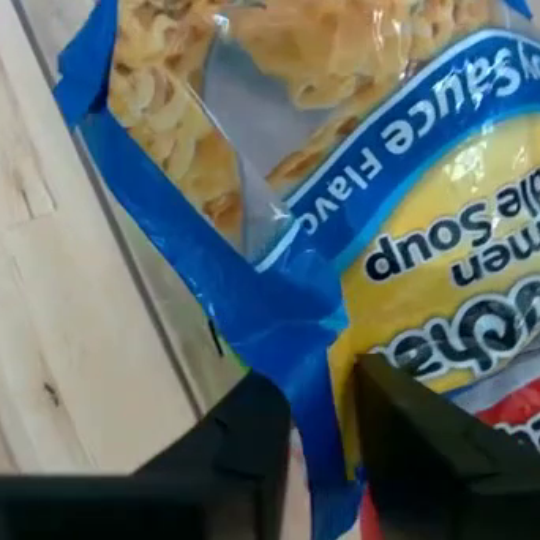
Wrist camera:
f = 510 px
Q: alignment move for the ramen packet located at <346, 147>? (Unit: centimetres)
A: Right 0.3 cm, up 4.5 cm
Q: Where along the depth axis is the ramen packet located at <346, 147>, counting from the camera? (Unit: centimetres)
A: Approx. 10.2 cm
